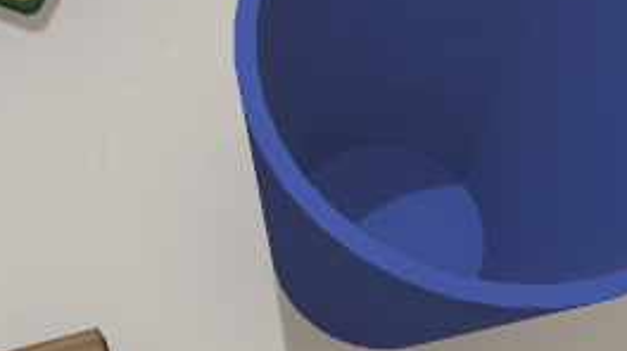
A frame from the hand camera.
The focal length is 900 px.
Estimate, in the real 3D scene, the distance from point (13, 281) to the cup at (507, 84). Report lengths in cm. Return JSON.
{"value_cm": 11.7}
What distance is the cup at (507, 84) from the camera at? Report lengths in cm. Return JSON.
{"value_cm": 19.1}
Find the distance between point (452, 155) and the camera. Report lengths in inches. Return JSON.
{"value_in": 8.6}
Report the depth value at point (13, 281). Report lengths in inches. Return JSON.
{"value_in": 8.1}
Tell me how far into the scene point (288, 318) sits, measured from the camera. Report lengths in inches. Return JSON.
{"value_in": 8.3}
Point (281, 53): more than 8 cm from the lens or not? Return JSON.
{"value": true}
